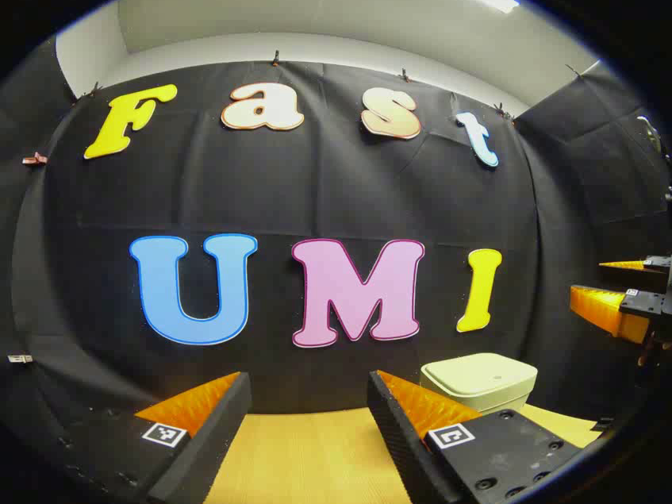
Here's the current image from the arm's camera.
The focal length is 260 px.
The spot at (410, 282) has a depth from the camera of 25.2 in.
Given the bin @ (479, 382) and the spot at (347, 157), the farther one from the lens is the spot at (347, 157).
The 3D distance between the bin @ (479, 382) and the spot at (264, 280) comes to 20.5 in.
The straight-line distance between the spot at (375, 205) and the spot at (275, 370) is 21.6 in.
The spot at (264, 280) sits 22.5 in from the camera.
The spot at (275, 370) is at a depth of 23.1 in.
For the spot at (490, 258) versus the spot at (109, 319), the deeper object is the spot at (490, 258).
